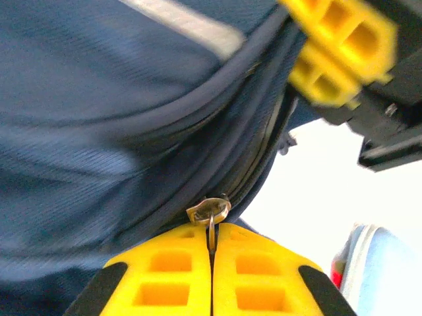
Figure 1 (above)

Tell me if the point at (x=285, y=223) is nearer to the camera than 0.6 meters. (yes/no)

Yes

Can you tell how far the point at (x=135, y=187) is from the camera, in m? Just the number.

0.094

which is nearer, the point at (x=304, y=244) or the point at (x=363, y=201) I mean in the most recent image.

point at (x=304, y=244)

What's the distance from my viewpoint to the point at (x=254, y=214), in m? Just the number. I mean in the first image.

0.269

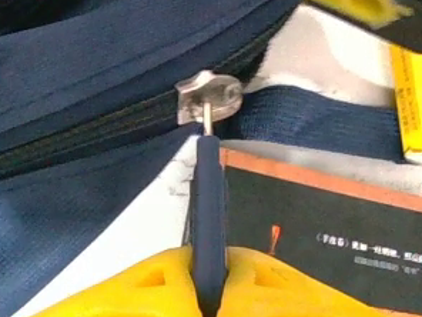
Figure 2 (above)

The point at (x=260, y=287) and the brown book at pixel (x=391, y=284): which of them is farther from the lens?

brown book at pixel (x=391, y=284)

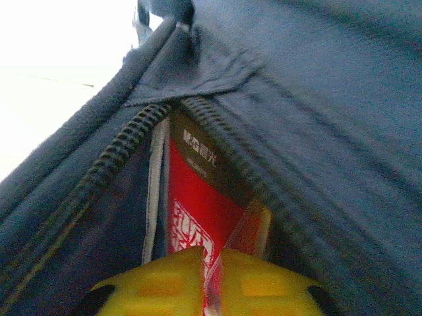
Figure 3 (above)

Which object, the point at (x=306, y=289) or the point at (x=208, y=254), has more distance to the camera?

point at (x=208, y=254)

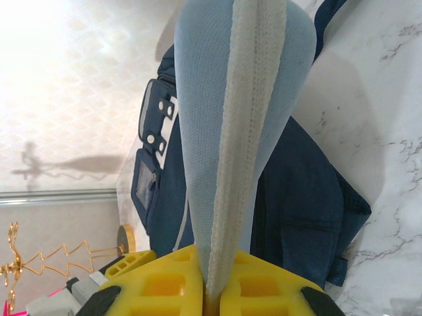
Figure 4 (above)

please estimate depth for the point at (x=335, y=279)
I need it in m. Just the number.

0.234

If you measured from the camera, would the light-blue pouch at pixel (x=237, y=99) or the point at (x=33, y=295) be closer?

light-blue pouch at pixel (x=237, y=99)

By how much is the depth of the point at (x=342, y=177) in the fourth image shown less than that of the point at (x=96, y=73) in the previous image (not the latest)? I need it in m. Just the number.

0.446

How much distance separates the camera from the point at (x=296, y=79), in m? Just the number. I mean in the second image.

0.236

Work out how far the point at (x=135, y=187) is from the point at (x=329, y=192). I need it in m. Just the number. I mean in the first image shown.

0.295

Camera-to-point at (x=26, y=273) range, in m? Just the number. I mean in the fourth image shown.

0.787

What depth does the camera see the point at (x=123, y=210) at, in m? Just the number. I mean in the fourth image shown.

0.902

